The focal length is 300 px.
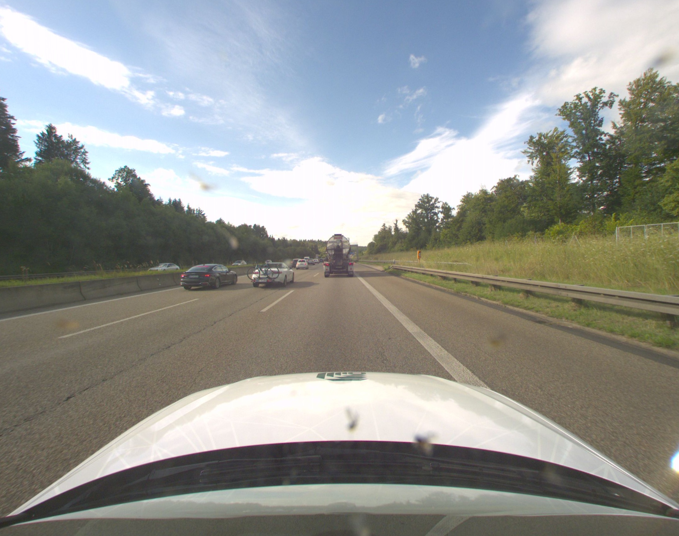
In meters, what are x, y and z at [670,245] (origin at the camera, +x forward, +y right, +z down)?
(10.53, 11.50, -0.78)

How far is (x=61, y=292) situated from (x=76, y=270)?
3370 centimetres

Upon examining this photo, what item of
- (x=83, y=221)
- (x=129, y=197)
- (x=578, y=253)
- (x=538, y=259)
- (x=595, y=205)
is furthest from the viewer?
(x=595, y=205)

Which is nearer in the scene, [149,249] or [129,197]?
[129,197]

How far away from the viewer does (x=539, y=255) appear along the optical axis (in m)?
16.4

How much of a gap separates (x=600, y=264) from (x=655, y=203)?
119 feet

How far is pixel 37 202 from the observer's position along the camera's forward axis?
103 feet

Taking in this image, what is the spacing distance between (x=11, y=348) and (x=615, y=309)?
12250mm

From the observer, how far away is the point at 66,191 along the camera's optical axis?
3479cm

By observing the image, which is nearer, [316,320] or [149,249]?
[316,320]

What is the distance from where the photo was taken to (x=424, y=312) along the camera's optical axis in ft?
27.3

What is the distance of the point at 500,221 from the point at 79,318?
206ft

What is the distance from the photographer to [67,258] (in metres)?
38.1

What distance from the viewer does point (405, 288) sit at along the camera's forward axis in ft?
47.3

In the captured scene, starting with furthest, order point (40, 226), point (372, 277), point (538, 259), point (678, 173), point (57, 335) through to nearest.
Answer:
point (40, 226) > point (678, 173) > point (372, 277) > point (538, 259) > point (57, 335)

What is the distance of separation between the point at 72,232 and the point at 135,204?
50.9ft

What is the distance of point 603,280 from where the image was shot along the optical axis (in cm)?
1056

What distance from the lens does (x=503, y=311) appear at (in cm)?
832

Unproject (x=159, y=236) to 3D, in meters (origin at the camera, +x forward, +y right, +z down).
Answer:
(52.49, -31.61, -5.53)

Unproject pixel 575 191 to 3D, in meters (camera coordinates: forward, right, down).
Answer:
(52.63, 41.32, -13.14)

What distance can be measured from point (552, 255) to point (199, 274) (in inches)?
689

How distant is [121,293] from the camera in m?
14.6

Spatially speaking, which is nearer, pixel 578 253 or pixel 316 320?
pixel 316 320
